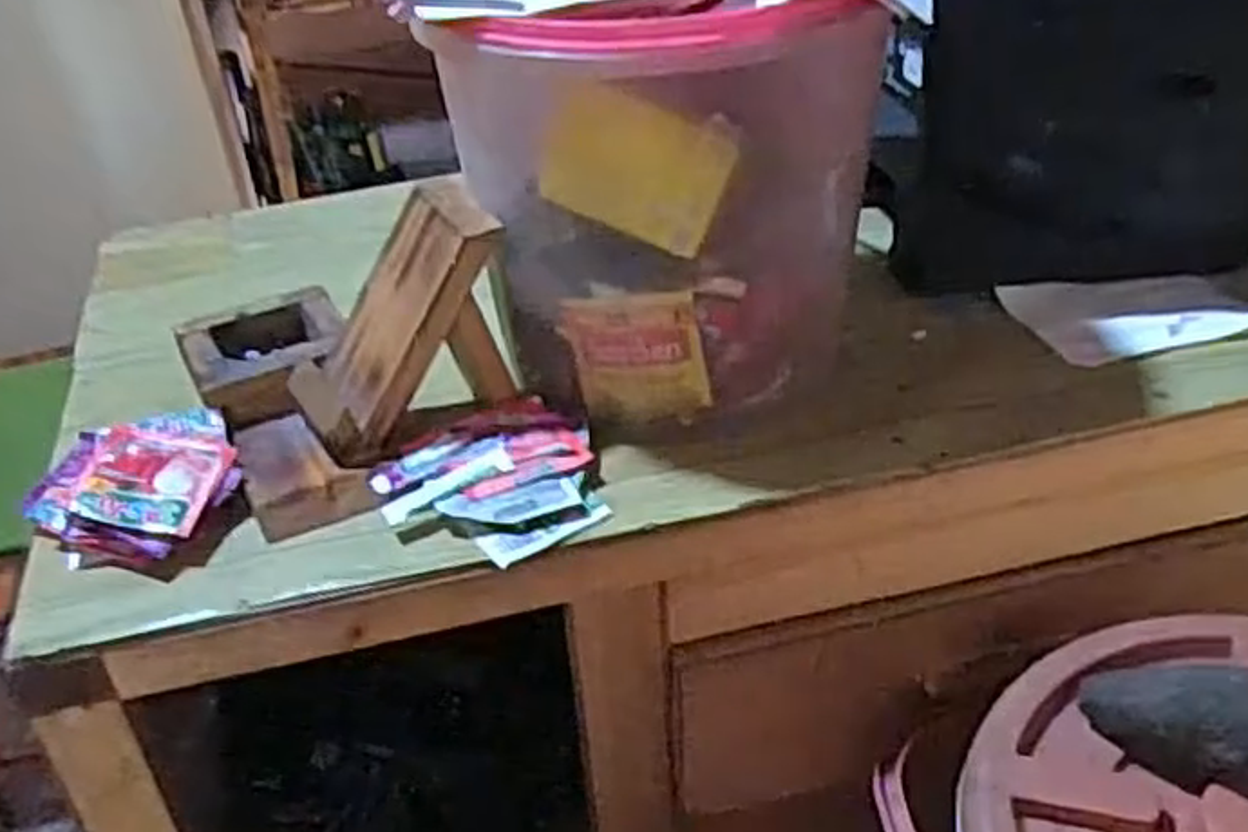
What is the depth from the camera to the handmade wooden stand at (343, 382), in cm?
70.1
